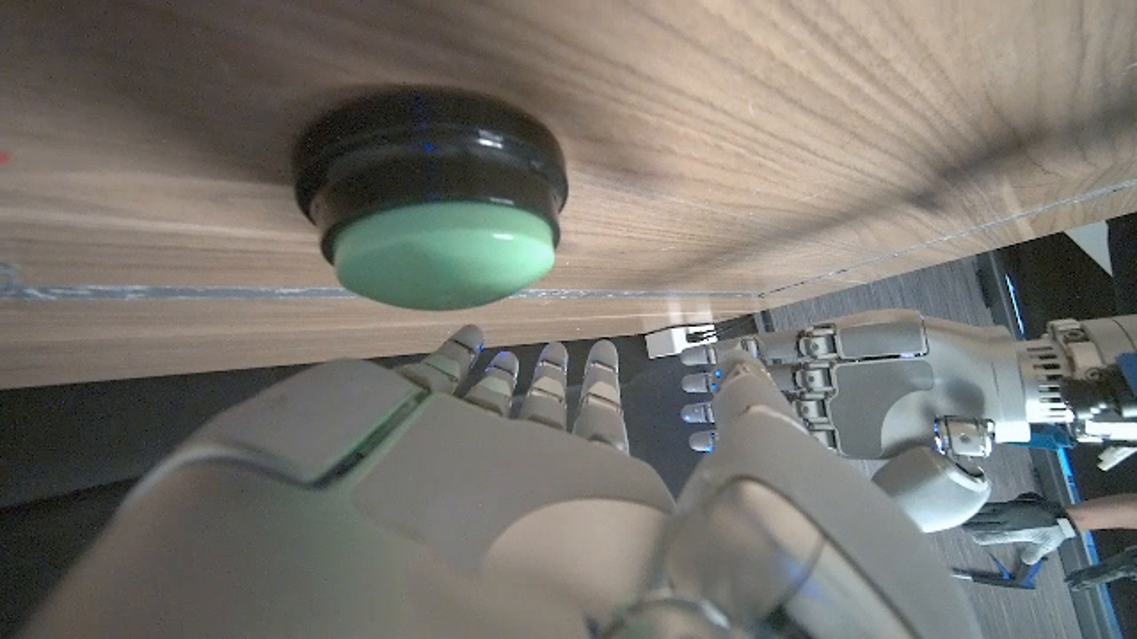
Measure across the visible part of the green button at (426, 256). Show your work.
Real size ~ 6.3 cm
Opposite edges: (334, 256), (553, 256)
Apparent size = 553 - 334 = 219 px
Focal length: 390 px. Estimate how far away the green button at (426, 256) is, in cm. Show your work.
Depth = focal length * real size / apparent size = 390 * 6.3 / 219 = 11.2 cm
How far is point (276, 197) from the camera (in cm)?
13.2
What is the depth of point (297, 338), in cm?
31.7
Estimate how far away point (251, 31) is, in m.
0.078
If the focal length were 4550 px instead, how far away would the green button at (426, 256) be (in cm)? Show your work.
Depth = focal length * real size / apparent size = 4550 * 6.3 / 219 = 130.9 cm
